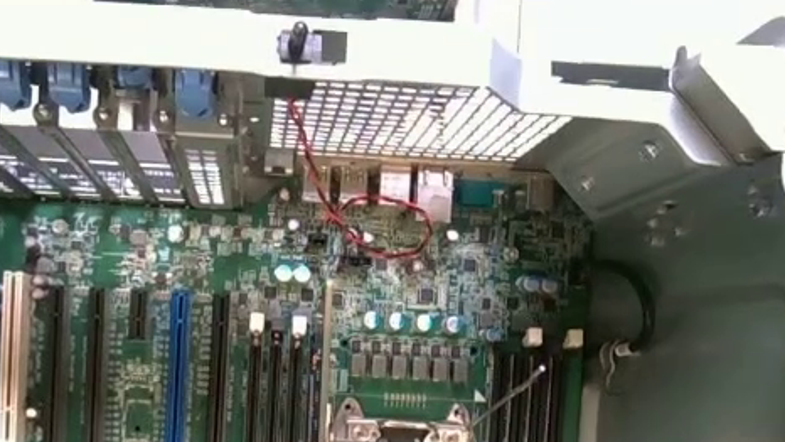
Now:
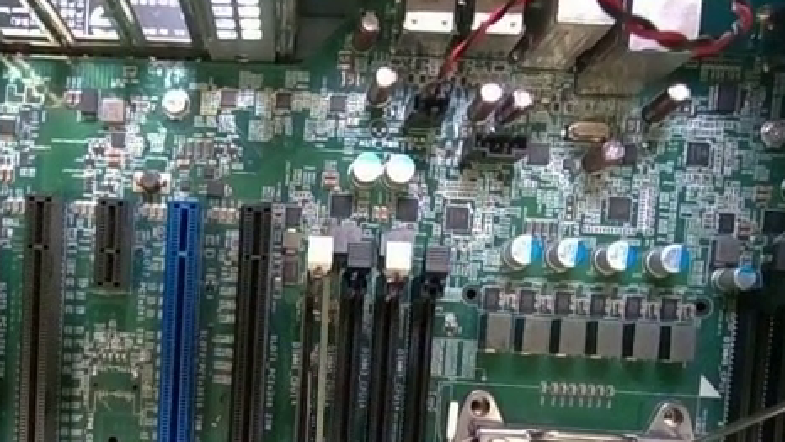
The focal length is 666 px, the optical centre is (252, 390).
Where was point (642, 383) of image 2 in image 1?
[442, 393]
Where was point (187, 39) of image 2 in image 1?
[181, 198]
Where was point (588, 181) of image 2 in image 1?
[409, 279]
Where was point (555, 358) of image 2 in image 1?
[392, 379]
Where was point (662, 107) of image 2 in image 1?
[446, 241]
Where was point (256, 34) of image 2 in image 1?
[220, 199]
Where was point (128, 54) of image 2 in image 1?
[147, 204]
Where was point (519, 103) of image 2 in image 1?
[366, 240]
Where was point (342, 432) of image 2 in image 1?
[271, 422]
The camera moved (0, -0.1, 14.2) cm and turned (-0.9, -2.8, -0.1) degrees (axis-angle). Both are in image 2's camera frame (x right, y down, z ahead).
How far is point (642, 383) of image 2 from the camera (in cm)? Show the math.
Match in image 1: (442, 393)
Lens distortion: small
Corrected for the turn = (442, 393) rotated by (0.9, 2.8, 0.1) degrees = (478, 383)
Parallax in x = 478 − 642 = -164 px
Pixels from centre = 478 − 252 = 226 px
Depth = (focal length × move right − pixels from centre × move ahead) ÷ parallax = (666 × 0 − 226 × 14.2) ÷ (-164) = (0 − 3209.2) ÷ (-164) = -3209.2 ÷ (-164) = 19.6 cm
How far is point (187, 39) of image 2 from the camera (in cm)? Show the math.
Match in image 1: (181, 198)
Lens distortion: small
Corrected for the turn = (181, 198) rotated by (0.9, 2.8, 0.1) degrees = (214, 187)
Parallax in y = 187 − 39 = 148 px
Pixels from centre = 187 − 390 = -203 px
Depth = (focal length × move down − pixels from centre × move ahead) ÷ parallax = (666 × (-0.1) − (-203) × 14.2) ÷ 148 = (-66.6 − (-2882.6)) ÷ 148 = 2816 ÷ 148 = 19.0 cm
